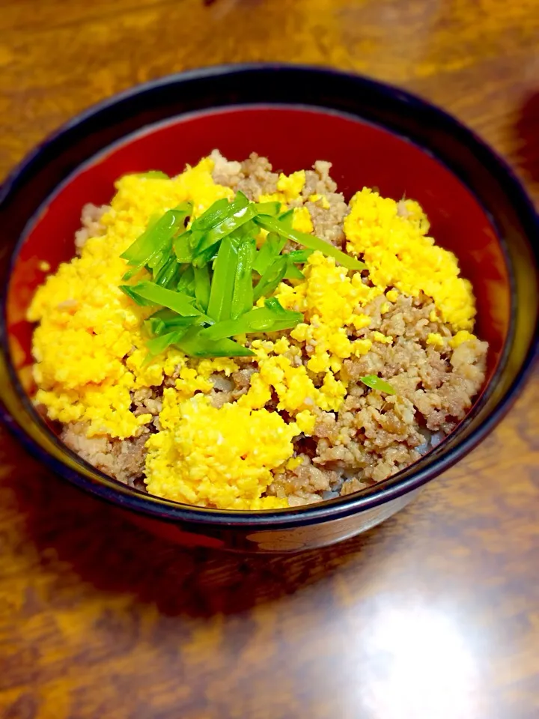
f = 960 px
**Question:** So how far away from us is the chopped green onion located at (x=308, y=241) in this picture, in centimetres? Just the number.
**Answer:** 24.7

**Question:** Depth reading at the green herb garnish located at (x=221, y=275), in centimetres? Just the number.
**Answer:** 24.1

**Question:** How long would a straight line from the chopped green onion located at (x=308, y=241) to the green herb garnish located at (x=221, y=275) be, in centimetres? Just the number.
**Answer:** 2.5

